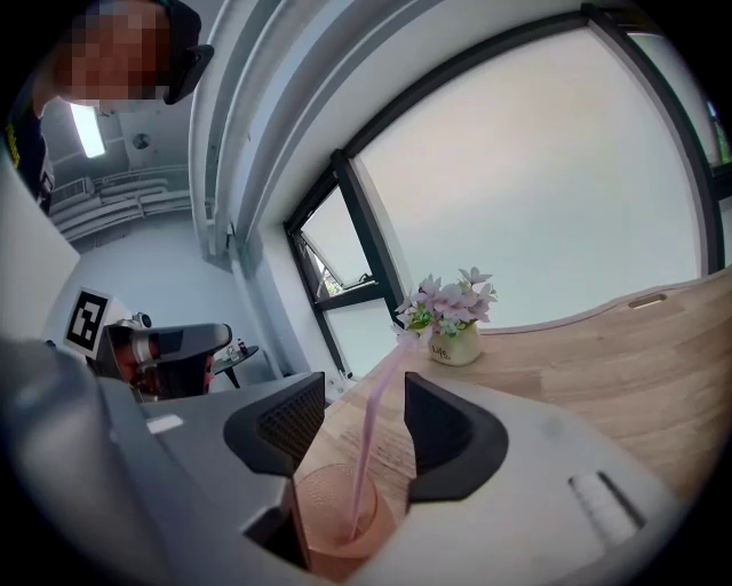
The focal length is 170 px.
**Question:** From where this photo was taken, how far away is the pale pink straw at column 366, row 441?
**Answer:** It's 22.4 cm away.

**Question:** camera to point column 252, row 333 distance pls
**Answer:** Maybe 200.8 cm.

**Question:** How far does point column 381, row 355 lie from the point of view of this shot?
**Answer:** It's 126.4 cm away.

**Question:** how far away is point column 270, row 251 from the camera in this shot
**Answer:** Around 140.2 cm.

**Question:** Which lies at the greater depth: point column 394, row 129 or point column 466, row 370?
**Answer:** The farther one is point column 394, row 129.

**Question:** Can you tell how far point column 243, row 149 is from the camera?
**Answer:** Around 71.1 cm.

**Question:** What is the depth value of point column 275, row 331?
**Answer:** Roughly 190.4 cm from the viewpoint.

